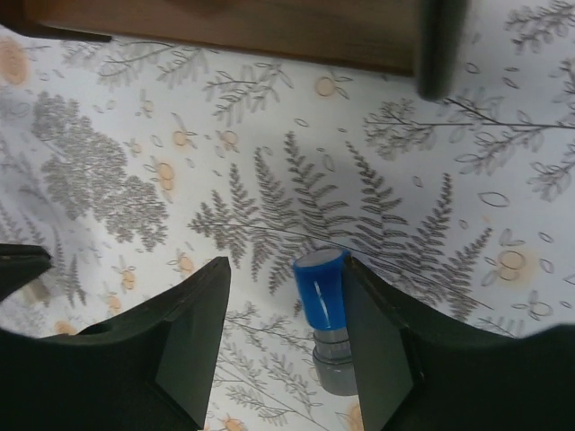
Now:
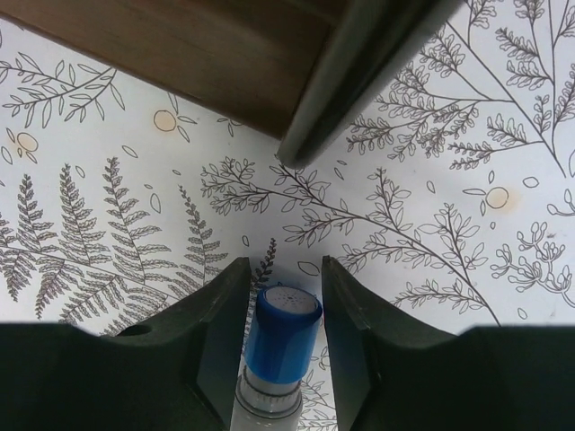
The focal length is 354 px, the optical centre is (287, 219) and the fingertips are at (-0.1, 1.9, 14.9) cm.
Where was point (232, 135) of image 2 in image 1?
[385, 79]
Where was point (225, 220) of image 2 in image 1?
[393, 165]
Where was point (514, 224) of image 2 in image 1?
out of view
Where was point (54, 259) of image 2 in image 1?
[259, 230]
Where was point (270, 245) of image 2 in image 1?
[444, 181]
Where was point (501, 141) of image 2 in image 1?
out of view
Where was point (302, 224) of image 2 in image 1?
[476, 150]
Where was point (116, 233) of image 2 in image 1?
[301, 198]
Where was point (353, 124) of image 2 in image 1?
[516, 22]
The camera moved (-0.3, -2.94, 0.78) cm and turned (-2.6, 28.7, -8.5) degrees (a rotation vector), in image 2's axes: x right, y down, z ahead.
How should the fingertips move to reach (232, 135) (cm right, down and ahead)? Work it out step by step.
In image 1: (385, 79)
Lens distortion: small
With the camera's turn undone = (385, 79) rotated by (2.6, -28.7, 8.5) degrees = (226, 66)
Shift in y = 66 - 135 = -69 px
Pixels from centre = 66 - 219 = -153 px
Depth = (focal length · move down - pixels from centre · move ahead) / shift = (354 · (-2.94) - (-153) · 0.78) / (-69) = (-1040.76 - (-119.34)) / (-69) = -921.42 / (-69) = 13.4 cm
Right of the camera = (x - centre x) · depth / focal length = (232 - 287) · 13.4 / 354 = -2.1 cm
Down from the camera = (y - centre y) · depth / focal length = (135 - 219) · 13.4 / 354 = -3.2 cm
Offset = (right, down, depth) - fingertips = (-2.1, -3.2, 13.4) - (-0.1, 1.9, 14.9) = (-2.0, -5.1, -1.5) cm
Would closing now pinch that exact spot? no
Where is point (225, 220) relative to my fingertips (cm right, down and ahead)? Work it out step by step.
In image 1: (393, 165)
Lens distortion: small
With the camera's turn undone = (393, 165) rotated by (2.6, -28.7, 8.5) degrees = (220, 153)
Shift in y = 153 - 220 = -67 px
Pixels from centre = 153 - 219 = -66 px
Depth = (focal length · move down - pixels from centre · move ahead) / shift = (354 · (-2.94) - (-66) · 0.78) / (-67) = (-1040.76 - (-51.48)) / (-67) = -989.28 / (-67) = 14.8 cm
Right of the camera = (x - centre x) · depth / focal length = (225 - 287) · 14.8 / 354 = -2.6 cm
Down from the camera = (y - centre y) · depth / focal length = (220 - 219) · 14.8 / 354 = 0.0 cm
Offset = (right, down, depth) - fingertips = (-2.6, 0.0, 14.8) - (-0.1, 1.9, 14.9) = (-2.5, -1.9, -0.1) cm
Would closing now pinch that exact spot? maybe
